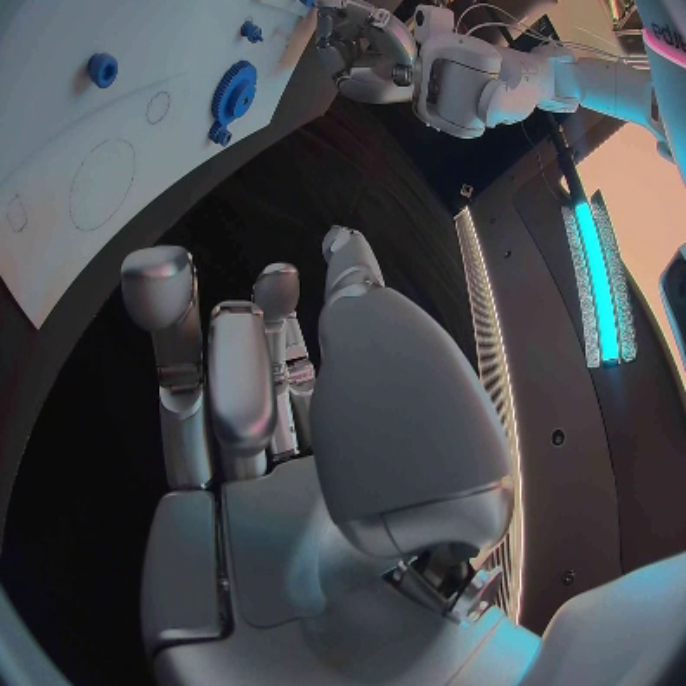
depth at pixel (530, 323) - 146.3 centimeters
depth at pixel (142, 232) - 19.5 centimeters
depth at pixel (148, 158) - 12.7 centimeters
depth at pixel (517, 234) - 179.5 centimeters
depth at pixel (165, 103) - 10.6 centimeters
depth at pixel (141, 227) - 18.7 centimeters
